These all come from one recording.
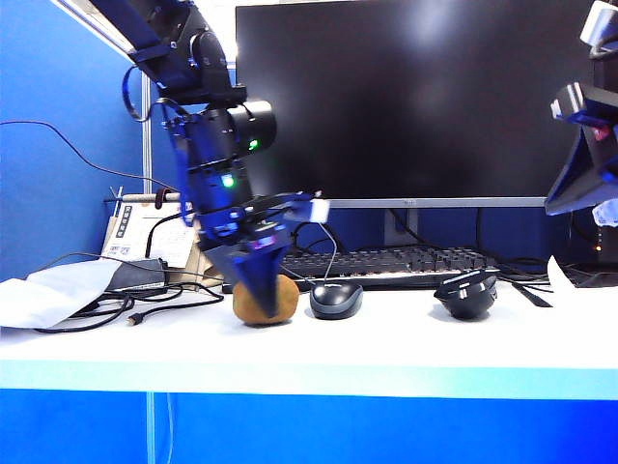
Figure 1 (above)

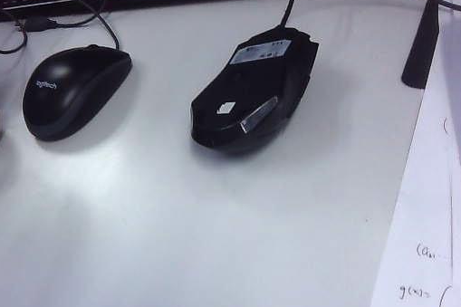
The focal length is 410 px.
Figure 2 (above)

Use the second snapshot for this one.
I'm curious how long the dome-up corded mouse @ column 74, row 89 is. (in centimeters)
10

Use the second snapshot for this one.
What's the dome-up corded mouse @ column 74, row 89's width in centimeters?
6

